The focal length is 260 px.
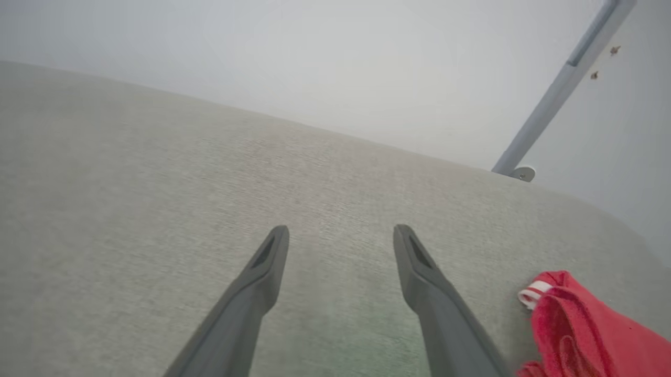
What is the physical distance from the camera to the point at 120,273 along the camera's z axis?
0.18 meters

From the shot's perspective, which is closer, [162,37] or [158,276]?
[158,276]

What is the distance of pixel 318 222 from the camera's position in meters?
0.23

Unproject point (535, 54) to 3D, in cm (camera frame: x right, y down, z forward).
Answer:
(30.3, -20.1, 38.0)

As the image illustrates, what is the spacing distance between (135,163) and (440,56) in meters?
0.45

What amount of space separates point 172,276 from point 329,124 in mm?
409

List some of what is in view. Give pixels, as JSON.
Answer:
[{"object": "soft bright-red garment", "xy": [587, 324]}]

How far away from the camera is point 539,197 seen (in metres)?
0.32

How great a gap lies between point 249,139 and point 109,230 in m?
0.16

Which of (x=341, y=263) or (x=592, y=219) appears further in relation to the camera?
(x=592, y=219)

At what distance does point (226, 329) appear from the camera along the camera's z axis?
6.6 centimetres

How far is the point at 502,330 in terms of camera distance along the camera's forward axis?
18.7 cm

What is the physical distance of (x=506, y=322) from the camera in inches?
7.55

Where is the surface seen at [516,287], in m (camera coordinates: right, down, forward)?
(0.153, 0.085, 0.214)

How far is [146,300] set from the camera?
169 mm

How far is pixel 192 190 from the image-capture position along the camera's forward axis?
240mm

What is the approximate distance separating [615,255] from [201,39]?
656mm

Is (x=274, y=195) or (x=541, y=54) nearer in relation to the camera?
(x=274, y=195)
